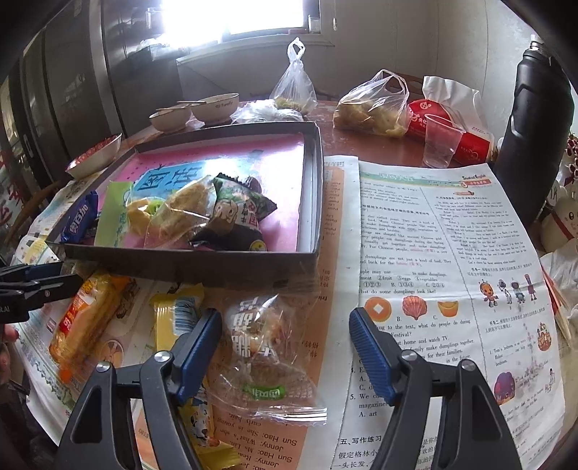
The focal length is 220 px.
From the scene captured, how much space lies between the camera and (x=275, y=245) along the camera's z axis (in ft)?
0.50

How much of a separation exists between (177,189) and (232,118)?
1.080 ft

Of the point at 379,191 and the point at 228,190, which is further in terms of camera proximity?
the point at 379,191

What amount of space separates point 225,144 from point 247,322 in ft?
0.87

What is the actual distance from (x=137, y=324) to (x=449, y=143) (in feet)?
1.32

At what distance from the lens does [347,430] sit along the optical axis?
84 millimetres

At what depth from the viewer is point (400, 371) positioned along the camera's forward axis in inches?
2.63

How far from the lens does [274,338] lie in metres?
0.11

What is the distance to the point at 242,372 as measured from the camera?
0.345ft

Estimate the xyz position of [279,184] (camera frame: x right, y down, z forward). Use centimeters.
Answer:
(-0.7, -6.4, 20.3)

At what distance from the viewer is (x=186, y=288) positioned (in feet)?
0.47

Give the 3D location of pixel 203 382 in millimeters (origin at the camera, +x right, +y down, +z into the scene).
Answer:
(-44, 69, 98)

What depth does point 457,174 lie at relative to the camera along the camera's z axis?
0.22m

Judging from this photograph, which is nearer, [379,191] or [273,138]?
[379,191]

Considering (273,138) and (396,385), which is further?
(273,138)

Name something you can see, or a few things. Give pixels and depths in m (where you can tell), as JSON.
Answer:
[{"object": "dark green pack", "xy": [238, 213], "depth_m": 0.121}, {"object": "clear-wrapped snack", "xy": [264, 347]}, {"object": "black flask", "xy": [538, 119]}, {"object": "red packet", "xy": [475, 148]}, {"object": "shallow dark box", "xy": [311, 203]}]

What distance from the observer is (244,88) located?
3.323 feet

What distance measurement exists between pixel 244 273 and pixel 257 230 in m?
0.03
